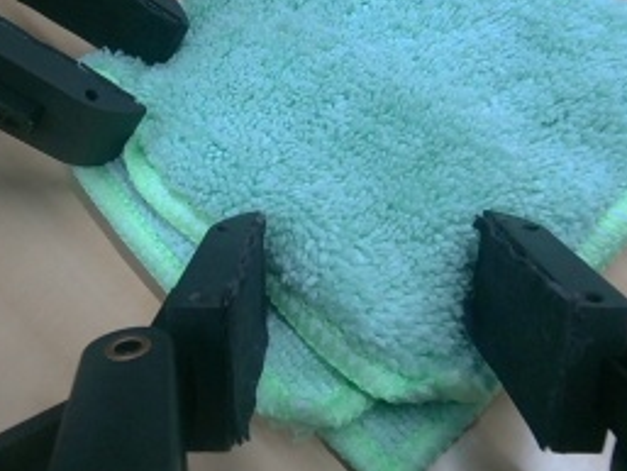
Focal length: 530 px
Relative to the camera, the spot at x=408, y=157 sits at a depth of 10.3 cm.
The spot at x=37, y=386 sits 11.2 cm from the camera.
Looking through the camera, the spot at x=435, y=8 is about 12.7 cm away.
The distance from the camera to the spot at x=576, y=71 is 10.9 cm.
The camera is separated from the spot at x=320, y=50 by 12.4 cm.
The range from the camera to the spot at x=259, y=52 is 12.8 cm.
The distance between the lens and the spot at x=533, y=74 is 11.1 cm.
